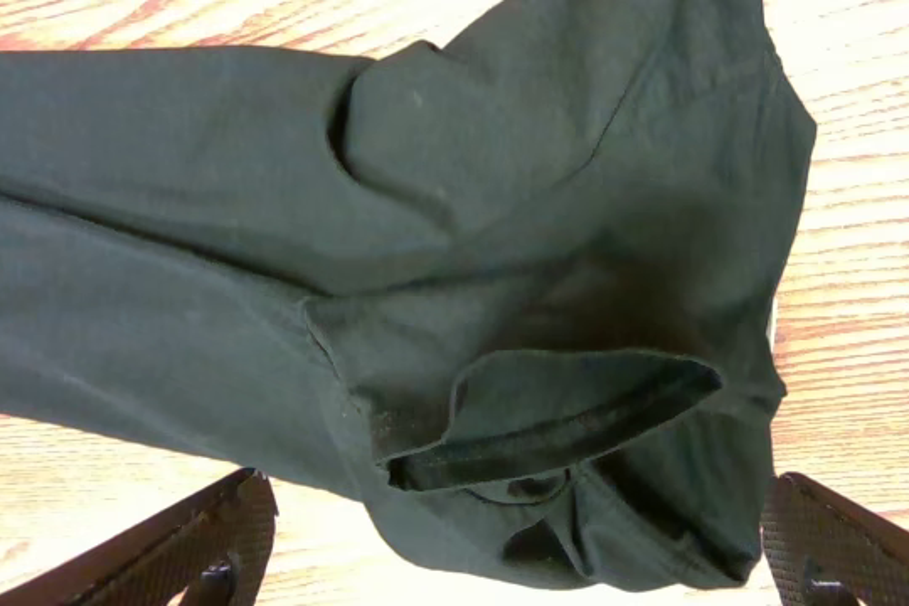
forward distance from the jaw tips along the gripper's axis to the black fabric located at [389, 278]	172 mm
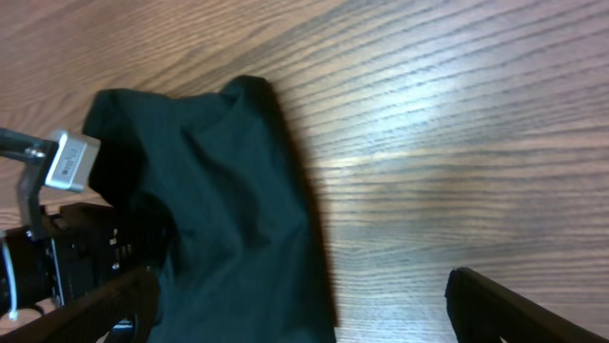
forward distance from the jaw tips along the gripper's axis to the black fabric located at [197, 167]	188 mm
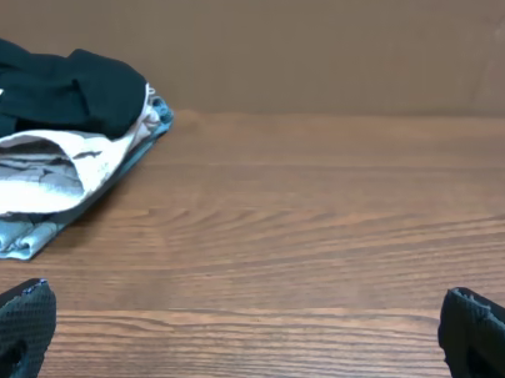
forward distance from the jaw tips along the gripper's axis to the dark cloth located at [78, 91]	303 mm
